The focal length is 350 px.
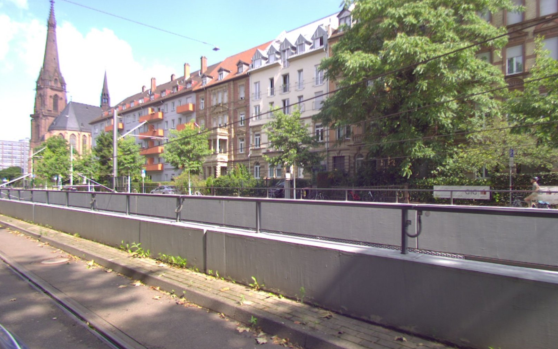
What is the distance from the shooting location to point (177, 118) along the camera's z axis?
57.2 meters

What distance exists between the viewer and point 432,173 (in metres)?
24.5

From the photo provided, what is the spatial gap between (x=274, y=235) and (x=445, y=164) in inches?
617

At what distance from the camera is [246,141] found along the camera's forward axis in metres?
45.4

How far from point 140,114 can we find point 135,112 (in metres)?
2.03

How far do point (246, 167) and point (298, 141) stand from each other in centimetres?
2043

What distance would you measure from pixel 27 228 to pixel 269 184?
26.9m

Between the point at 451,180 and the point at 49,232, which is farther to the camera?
the point at 451,180

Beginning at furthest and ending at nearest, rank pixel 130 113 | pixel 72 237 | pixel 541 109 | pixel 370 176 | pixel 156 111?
pixel 130 113
pixel 156 111
pixel 370 176
pixel 541 109
pixel 72 237

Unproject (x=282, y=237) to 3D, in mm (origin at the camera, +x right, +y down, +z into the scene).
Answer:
(154, 2611, 14830)

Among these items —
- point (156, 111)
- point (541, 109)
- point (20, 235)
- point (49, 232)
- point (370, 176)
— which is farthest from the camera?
point (156, 111)

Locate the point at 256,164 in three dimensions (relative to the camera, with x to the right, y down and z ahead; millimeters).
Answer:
(-2857, -1241, 44335)

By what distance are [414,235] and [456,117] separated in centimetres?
1590

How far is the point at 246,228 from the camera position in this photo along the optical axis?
16446 millimetres

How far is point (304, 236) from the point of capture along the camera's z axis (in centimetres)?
1395

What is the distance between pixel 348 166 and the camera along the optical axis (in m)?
34.6

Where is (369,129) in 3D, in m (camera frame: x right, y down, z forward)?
(7.74, -3.69, 29.19)

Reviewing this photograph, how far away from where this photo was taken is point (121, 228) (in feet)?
23.2

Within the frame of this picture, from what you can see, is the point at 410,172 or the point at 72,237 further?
the point at 410,172

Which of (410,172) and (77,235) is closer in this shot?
(77,235)

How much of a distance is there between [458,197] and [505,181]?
108 inches

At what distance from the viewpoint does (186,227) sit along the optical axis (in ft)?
66.3

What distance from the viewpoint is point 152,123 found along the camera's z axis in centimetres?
6313
